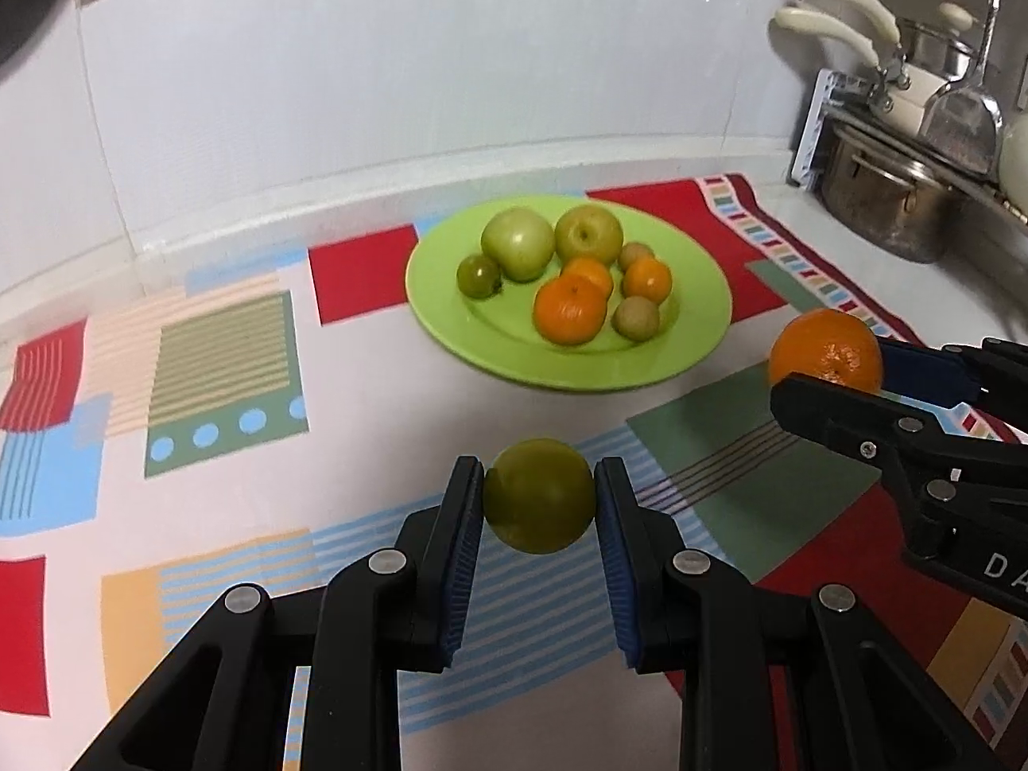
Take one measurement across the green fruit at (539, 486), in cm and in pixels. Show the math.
Real span: about 2.8 cm
Opposite edges: (539, 438), (539, 553)
Span in the image = 553 - 438 = 115 px
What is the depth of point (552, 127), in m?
0.396
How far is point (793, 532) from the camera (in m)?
0.204
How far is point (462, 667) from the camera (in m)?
0.156
